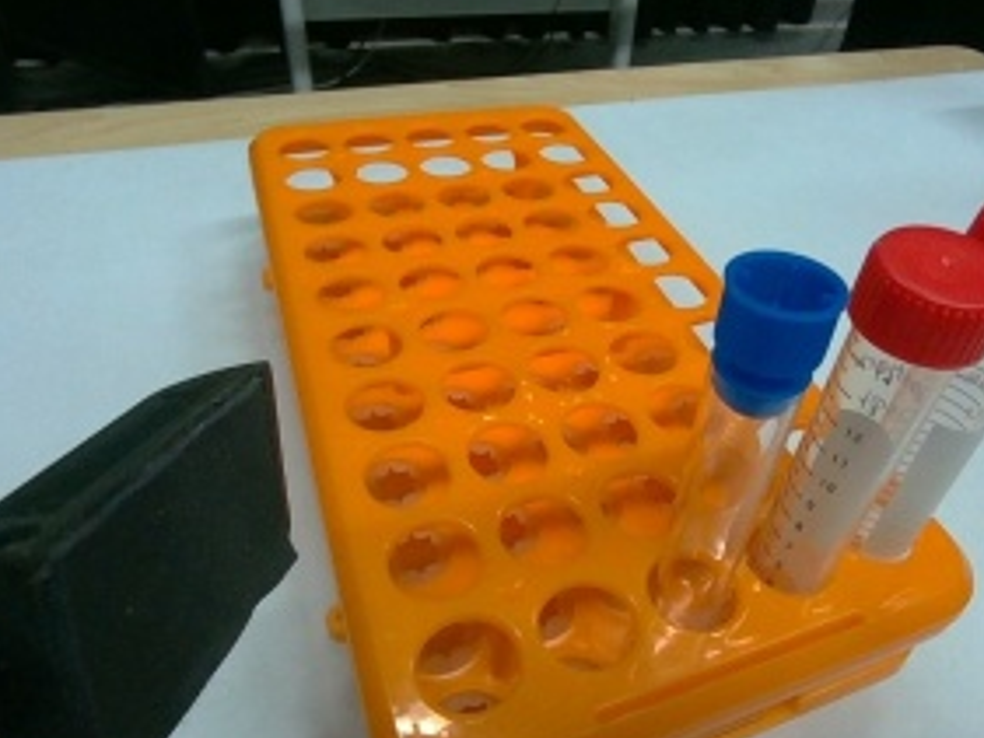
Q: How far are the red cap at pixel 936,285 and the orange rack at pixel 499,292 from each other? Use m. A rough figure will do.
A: 0.13 m
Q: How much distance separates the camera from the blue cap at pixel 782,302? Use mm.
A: 104 mm
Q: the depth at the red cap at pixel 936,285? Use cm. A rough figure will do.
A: 10 cm
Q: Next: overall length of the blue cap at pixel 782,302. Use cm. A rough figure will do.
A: 2 cm
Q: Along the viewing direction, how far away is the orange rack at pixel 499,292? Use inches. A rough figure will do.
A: 8 in
